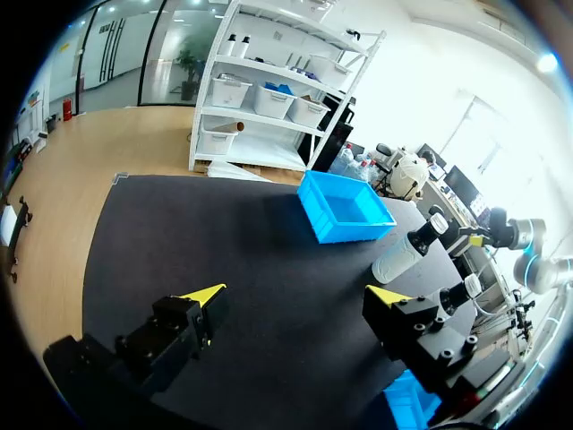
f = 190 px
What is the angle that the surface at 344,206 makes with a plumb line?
89 deg

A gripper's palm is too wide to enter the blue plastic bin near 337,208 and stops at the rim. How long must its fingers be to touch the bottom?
67 millimetres

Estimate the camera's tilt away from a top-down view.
49 deg

